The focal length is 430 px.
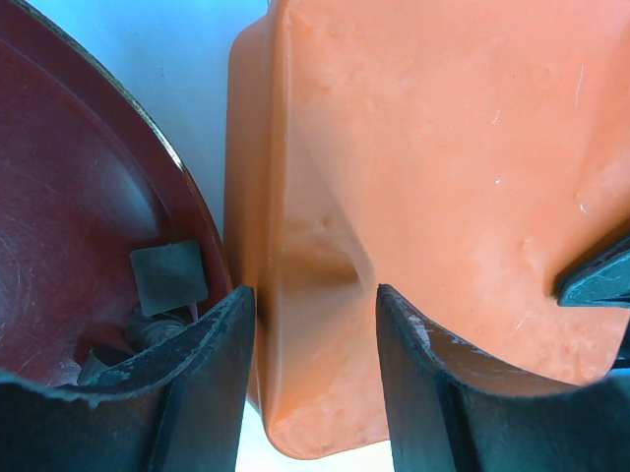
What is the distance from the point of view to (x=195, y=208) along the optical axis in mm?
171

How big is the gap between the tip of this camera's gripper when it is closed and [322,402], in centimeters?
4.8

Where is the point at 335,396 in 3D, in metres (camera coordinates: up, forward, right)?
(-0.063, 0.166, 0.008)

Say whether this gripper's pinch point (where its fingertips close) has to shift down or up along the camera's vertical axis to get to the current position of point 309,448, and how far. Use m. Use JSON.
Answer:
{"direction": "down", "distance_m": 0.067}

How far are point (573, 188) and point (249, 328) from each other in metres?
0.149

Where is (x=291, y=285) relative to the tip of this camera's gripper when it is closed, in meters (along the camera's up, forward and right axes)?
(0.002, -0.003, -0.008)

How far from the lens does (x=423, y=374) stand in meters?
0.078

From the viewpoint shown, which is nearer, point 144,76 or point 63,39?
point 63,39

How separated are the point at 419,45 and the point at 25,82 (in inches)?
5.47

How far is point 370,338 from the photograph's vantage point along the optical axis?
166 mm

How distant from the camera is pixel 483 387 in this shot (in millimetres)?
60

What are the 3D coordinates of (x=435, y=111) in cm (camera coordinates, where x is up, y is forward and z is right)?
(4.4, 14.9, 4.2)

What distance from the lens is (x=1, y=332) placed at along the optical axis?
159mm

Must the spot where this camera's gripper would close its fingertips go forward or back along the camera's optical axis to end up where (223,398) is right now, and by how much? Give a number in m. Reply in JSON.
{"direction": "back", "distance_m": 0.053}

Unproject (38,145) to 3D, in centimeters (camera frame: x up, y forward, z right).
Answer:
(3.4, 15.7, -10.2)

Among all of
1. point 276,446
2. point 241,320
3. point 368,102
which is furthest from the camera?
point 276,446

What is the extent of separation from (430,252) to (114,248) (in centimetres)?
12.8

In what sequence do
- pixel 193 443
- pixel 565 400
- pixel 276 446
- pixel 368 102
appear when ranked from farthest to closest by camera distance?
pixel 276 446
pixel 368 102
pixel 193 443
pixel 565 400

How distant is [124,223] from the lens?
0.176 metres

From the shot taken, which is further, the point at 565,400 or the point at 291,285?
the point at 291,285

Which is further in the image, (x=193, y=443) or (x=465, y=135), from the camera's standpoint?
(x=465, y=135)

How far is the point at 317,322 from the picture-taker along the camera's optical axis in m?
0.154

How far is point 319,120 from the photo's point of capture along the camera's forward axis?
13.5 centimetres

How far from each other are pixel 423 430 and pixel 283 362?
0.082 m

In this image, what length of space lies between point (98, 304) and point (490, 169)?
16.7 cm

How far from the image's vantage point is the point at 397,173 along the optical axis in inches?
5.91

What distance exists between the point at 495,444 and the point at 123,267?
163mm
